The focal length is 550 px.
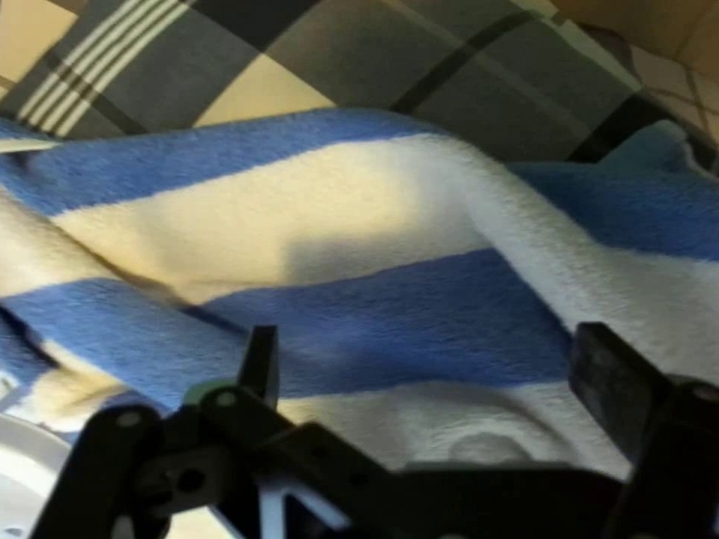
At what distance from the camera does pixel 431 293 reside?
26.6 centimetres

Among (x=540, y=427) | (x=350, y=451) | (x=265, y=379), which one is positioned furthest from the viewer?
(x=540, y=427)

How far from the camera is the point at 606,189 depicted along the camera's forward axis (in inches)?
10.39

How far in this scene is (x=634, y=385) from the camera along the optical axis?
13.4 centimetres

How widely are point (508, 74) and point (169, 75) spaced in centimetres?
19.4

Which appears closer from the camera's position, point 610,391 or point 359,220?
point 610,391

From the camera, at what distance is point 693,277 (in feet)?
0.814

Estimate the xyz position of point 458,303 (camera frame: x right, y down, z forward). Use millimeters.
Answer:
(46, 16, 261)

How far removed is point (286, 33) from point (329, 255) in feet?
0.432

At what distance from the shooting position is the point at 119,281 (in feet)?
0.900

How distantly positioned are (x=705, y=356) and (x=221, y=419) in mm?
214

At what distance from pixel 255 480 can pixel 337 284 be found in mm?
181

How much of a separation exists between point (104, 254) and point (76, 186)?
39 mm

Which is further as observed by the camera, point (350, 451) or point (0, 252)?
point (0, 252)

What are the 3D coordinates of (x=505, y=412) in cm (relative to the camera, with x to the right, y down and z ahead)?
(6.3, 6.2, 24.4)

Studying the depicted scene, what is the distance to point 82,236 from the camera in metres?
0.283

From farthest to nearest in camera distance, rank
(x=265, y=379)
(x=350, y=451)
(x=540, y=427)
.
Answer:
(x=540, y=427)
(x=265, y=379)
(x=350, y=451)

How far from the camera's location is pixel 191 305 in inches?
11.01

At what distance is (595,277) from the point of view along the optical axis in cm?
23.5

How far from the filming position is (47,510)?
81 millimetres

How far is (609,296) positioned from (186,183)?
0.670 feet

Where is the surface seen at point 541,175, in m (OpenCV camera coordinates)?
(0.088, -0.046, 0.273)

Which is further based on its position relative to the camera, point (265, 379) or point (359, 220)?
point (359, 220)
